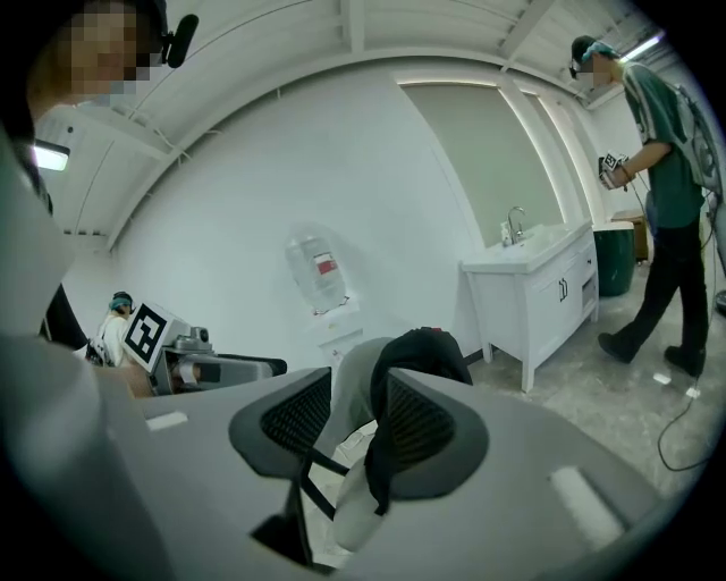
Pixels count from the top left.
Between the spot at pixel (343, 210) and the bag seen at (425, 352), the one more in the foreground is the bag seen at (425, 352).
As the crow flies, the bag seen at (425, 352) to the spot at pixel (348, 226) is 917 mm.
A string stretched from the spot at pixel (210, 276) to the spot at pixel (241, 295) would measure 340 mm.
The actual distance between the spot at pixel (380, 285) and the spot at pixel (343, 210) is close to 550 mm.
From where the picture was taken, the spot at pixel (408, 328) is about 1140 mm away.
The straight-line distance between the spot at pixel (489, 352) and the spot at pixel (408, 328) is 705 mm.
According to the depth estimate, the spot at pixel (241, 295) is 1115 mm from the camera.
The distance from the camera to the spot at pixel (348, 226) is 1076 mm.
